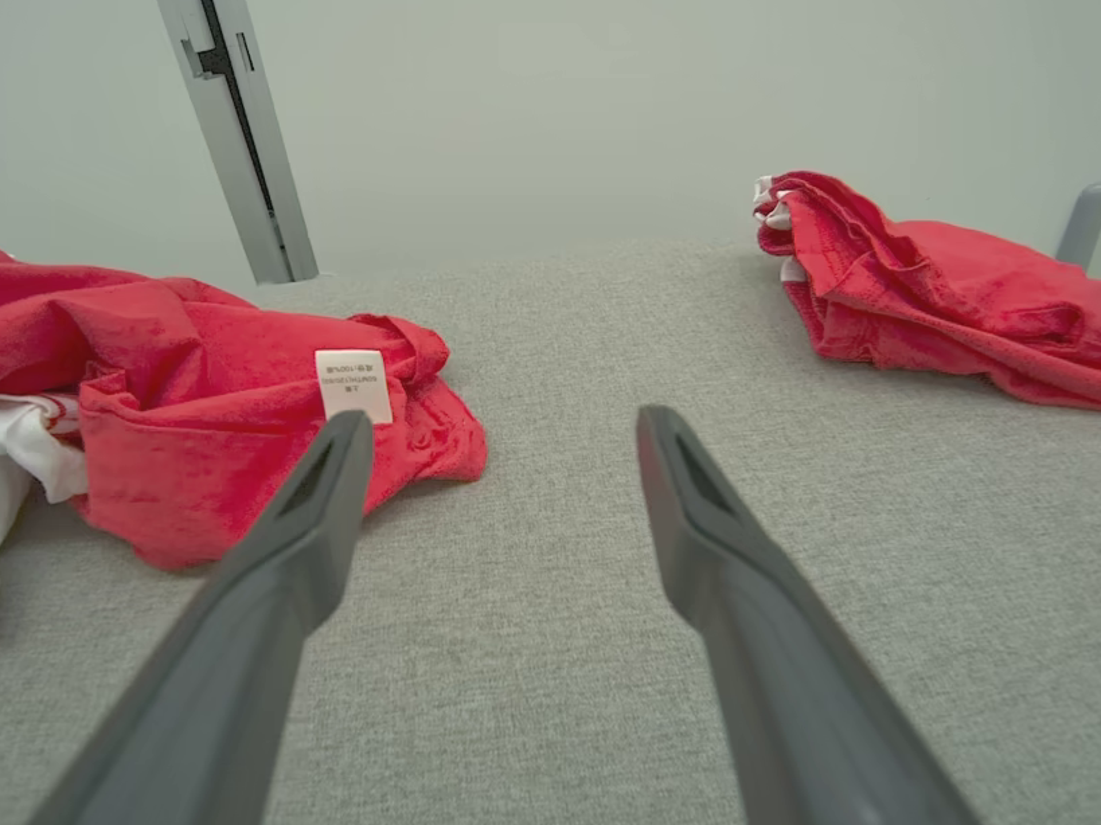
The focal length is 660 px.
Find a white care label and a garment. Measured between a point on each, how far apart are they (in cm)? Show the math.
White care label: at (351, 368), depth ≈ 25.3 cm
Garment: at (925, 294), depth ≈ 26.5 cm
Difference in the image plane ≈ 23.2 cm
Depth difference = 26.5 - 25.3 = 1.2 cm
Total distance = √(difference in the image plane² + depth difference²) = √(23.2² + 1.2²) = 23.2 cm
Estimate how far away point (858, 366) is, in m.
0.31
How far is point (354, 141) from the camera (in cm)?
71.1
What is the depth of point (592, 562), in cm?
23.1
